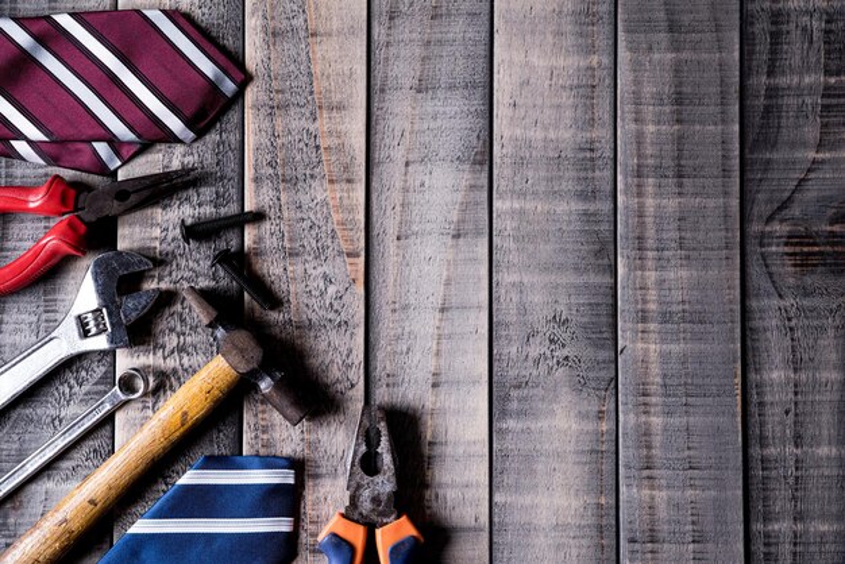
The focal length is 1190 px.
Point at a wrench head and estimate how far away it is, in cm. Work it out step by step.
Position in the image: (107, 304)
Edge pixels: (89, 350), (128, 252)
Size in the image = sqrt((128 - 89)^2 + (350 - 252)^2) = 105 px
True size ≈ 6.1 cm
Depth = focal length * true size / size in the image = 1190 * 6.1 / 105 = 69.1 cm
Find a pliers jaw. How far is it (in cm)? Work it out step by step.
Position in the image: (371, 471)
Edge pixels: (371, 406), (371, 525)
Size in the image = 525 - 406 = 119 px
True size ≈ 6.8 cm
Depth = focal length * true size / size in the image = 1190 * 6.8 / 119 = 68.0 cm
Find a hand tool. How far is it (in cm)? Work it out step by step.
Position in the image: (249, 363)
Edge pixels: (185, 289), (301, 420)
Size in the image = sqrt((301 - 185)^2 + (420 - 289)^2) = 175 px
True size ≈ 10.0 cm
Depth = focal length * true size / size in the image = 1190 * 10.0 / 175 = 68.0 cm
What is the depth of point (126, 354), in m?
0.705
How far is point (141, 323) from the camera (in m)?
0.707
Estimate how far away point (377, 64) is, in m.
0.711
